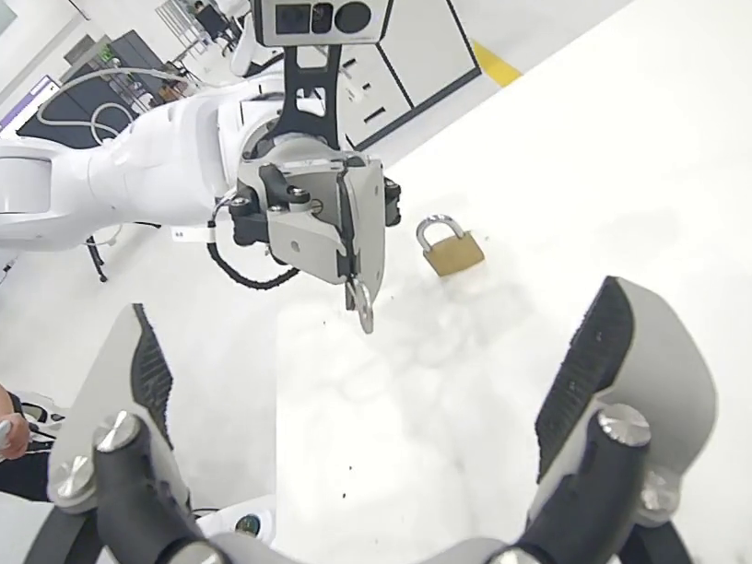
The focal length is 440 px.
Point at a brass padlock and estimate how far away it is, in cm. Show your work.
Position in the image: (459, 252)
Edge pixels: (425, 257), (466, 231)
Apparent size = sqrt((466 - 425)^2 + (257 - 231)^2) = 49 px
Real size: about 4.3 cm
Depth = focal length * real size / apparent size = 440 * 4.3 / 49 = 38.6 cm
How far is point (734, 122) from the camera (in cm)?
31.5
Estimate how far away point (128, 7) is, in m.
5.760
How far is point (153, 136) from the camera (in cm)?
37.7
